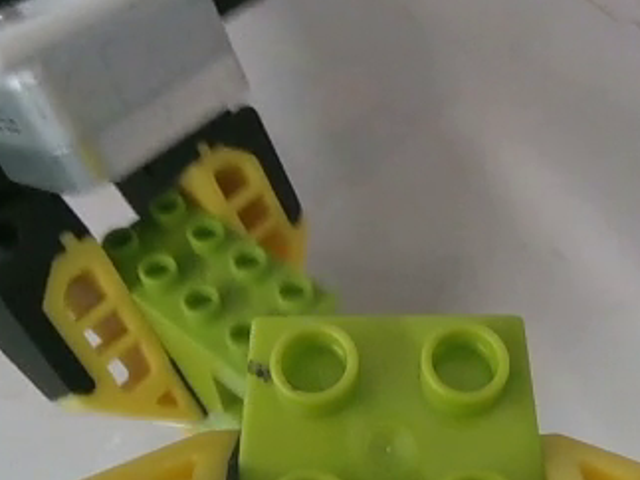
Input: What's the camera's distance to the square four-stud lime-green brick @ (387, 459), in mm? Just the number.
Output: 80
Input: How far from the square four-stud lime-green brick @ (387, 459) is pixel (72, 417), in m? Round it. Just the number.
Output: 0.28
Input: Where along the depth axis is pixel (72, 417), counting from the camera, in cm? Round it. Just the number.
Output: 33
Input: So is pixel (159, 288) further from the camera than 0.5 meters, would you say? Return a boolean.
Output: False
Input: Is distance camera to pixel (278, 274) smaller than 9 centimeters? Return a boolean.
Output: False
